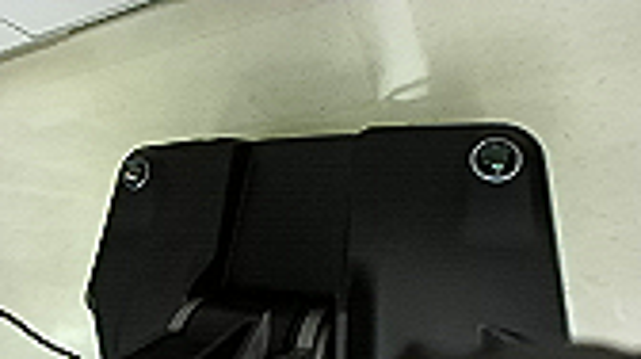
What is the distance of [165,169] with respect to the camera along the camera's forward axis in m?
0.557

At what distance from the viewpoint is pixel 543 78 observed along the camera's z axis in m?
0.672

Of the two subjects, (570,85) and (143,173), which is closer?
(143,173)

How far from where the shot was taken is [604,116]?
62.5cm

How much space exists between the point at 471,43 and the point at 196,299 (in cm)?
70.6

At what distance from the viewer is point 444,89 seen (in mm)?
729

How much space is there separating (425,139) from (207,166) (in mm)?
324

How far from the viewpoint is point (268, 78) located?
0.846m

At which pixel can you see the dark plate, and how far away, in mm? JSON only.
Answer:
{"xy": [383, 238], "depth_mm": 420}

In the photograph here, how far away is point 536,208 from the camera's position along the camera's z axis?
1.267ft

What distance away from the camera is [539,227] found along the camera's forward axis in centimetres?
38.1

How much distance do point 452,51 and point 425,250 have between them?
1.666 feet

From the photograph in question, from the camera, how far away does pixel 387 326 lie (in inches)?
15.28

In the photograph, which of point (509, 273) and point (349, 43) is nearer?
point (509, 273)

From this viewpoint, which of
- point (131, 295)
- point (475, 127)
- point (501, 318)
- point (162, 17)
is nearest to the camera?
point (501, 318)

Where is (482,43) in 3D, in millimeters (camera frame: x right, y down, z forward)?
(338, -282, 717)

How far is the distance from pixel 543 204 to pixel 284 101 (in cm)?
60.1

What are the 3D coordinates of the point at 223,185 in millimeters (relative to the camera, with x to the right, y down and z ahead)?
(-144, 9, 514)
